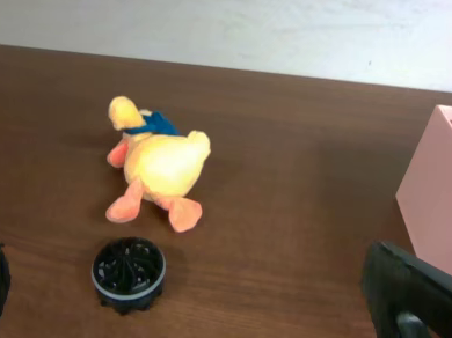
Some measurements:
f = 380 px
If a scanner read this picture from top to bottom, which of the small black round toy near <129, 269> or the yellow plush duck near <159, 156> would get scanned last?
the small black round toy
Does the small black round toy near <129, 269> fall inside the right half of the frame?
no
